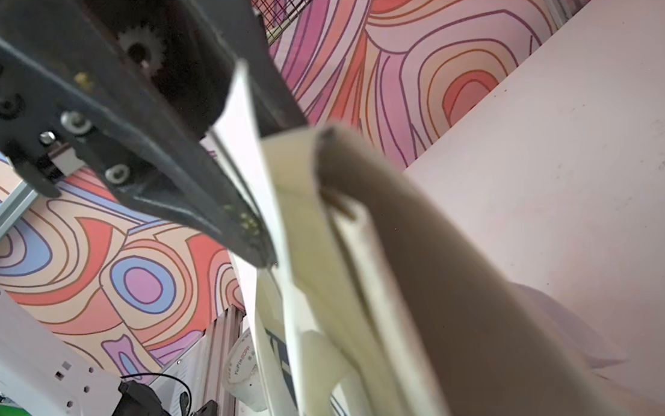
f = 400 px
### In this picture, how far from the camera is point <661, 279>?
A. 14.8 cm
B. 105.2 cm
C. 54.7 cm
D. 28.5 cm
D

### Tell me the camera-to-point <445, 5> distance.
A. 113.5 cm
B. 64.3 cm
B

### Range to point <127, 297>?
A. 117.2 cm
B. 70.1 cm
B

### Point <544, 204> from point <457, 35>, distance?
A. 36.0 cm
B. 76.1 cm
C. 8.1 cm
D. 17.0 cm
A

